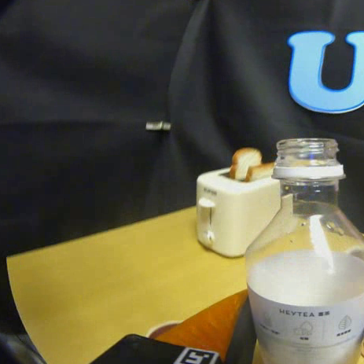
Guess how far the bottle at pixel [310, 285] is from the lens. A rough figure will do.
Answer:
0.08 m.
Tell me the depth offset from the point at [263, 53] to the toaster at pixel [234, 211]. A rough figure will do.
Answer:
-0.33 m.
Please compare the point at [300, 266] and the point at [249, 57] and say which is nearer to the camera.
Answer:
The point at [300, 266].
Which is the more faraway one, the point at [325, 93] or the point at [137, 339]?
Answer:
The point at [325, 93].
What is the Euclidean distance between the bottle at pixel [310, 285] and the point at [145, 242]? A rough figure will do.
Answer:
0.57 m.
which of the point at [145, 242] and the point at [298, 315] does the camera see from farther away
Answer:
The point at [145, 242].
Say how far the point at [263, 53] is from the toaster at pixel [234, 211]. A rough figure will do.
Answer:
0.69 m.
